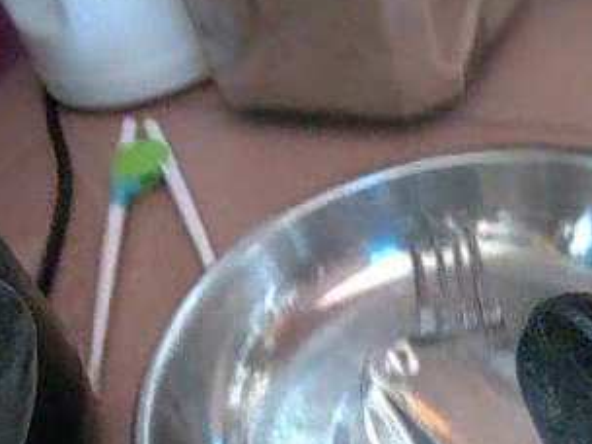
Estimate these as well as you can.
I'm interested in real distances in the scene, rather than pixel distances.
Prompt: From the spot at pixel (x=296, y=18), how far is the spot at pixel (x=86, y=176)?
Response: about 4.7in

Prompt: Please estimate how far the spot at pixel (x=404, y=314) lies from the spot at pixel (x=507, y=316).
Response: about 1.1in

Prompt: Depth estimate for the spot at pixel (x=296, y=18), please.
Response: about 11.5in

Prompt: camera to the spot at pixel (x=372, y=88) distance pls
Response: about 11.7in

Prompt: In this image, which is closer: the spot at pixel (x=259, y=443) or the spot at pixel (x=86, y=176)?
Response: the spot at pixel (x=259, y=443)

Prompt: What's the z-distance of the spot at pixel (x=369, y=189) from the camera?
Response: about 9.5in

